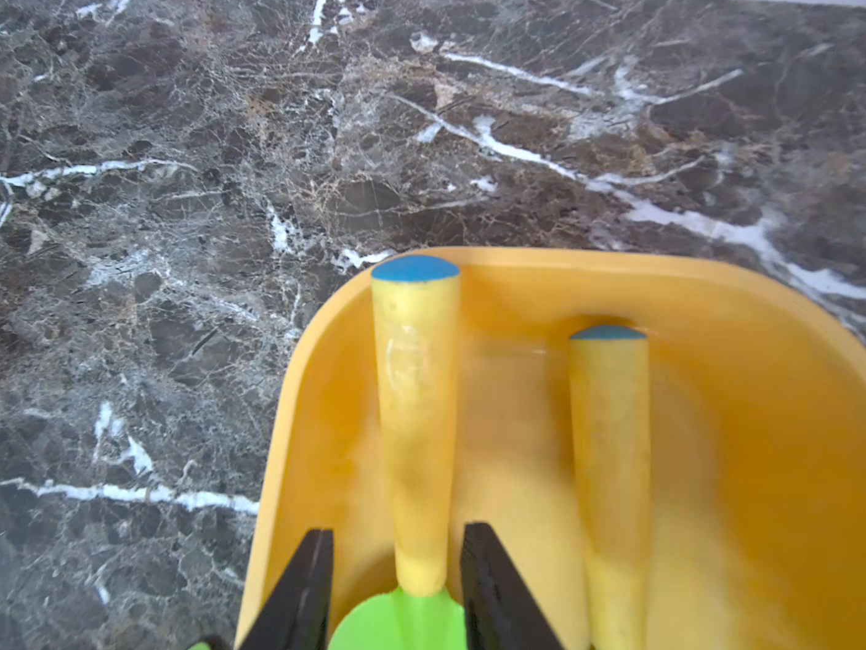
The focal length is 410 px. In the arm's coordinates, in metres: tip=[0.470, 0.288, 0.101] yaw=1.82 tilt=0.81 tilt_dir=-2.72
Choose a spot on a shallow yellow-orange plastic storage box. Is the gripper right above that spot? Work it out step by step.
Shallow yellow-orange plastic storage box: at (802, 573)
Going straight down, the gripper lands at: (411, 531)
Offset right in the image ~ 0.113 m
Offset up in the image ~ -0.009 m
Image right, in the arm's axes = (cos(yaw), sin(yaw)) = (cos(1.82), sin(1.82)) = (-0.247, 0.969)
Image up, in the arm's axes = (-sin(yaw), cos(yaw)) = (-0.969, -0.247)
Move = offset right * image right + offset up * image up = 0.113 * (-0.247, 0.969) + (-0.009) * (-0.969, -0.247) = (-0.019, 0.112) m
Goal = tip + move = (0.470, 0.288) + (-0.019, 0.112) = (0.451, 0.400) m
Distance to move = sqrt((-0.019)**2 + 0.112**2) = 0.114 m
Lined up (within 0.02 m)? 0.114 >= 0.02, so no
